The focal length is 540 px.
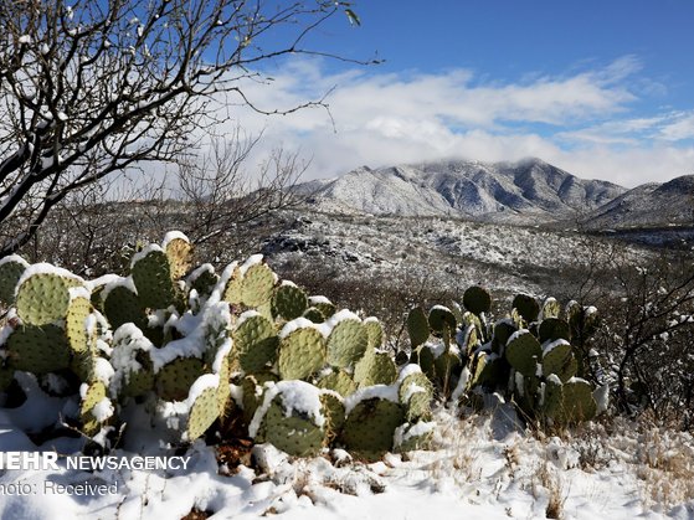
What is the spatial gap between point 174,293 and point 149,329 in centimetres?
26

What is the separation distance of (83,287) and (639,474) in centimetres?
350

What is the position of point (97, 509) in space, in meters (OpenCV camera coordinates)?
(-1.03, 1.03, 2.22)

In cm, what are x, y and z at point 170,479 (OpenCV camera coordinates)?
(-81, 101, 249)

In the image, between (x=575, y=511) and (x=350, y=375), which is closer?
(x=575, y=511)

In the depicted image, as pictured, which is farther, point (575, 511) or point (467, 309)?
point (467, 309)

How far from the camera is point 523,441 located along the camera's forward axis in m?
3.83

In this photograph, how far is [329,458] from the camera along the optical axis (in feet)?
9.80

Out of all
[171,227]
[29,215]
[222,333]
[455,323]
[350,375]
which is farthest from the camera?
[171,227]

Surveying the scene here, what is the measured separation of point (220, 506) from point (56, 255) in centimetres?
592

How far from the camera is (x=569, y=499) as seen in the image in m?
2.98

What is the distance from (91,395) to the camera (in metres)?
2.52

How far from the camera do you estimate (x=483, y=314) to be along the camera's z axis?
5.77 meters

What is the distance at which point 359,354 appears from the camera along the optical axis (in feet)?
11.6

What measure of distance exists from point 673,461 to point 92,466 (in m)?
3.39

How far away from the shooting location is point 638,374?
5.58m

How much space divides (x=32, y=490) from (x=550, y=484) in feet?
8.23

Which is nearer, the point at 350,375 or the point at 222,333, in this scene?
the point at 222,333

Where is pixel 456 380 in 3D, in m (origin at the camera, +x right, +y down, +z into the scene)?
(0.95, 1.05, 4.72)

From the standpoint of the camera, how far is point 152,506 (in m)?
2.28

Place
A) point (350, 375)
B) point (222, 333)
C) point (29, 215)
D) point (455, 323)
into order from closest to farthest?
point (222, 333)
point (350, 375)
point (29, 215)
point (455, 323)

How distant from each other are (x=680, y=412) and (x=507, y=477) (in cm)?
321

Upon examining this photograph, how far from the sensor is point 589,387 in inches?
167
